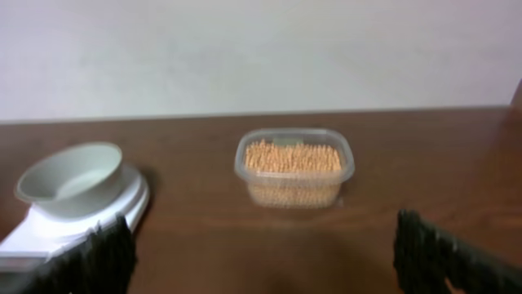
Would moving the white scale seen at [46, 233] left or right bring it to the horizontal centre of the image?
right

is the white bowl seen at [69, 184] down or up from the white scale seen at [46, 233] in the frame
up

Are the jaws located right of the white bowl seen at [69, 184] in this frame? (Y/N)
Y

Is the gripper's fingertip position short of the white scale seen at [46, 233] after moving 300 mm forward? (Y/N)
N

